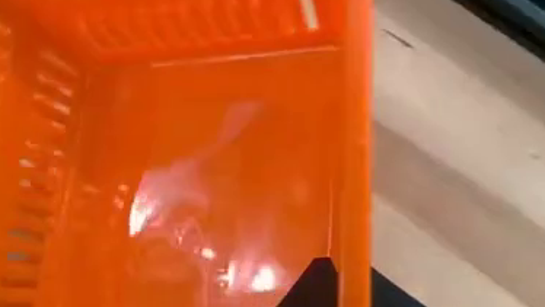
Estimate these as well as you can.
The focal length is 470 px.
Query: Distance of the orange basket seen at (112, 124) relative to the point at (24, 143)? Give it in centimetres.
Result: 3.4 centimetres
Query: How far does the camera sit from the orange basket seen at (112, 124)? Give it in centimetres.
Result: 19.9 centimetres
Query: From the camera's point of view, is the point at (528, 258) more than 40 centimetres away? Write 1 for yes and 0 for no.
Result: 0
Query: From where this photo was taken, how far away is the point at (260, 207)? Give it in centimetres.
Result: 17.4 centimetres
